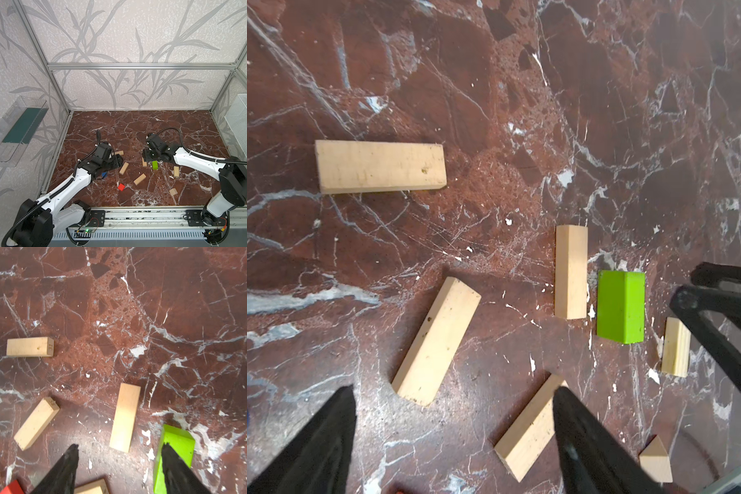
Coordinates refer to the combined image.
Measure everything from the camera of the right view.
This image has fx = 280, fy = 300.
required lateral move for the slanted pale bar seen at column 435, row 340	left
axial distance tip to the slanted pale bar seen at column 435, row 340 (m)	0.073
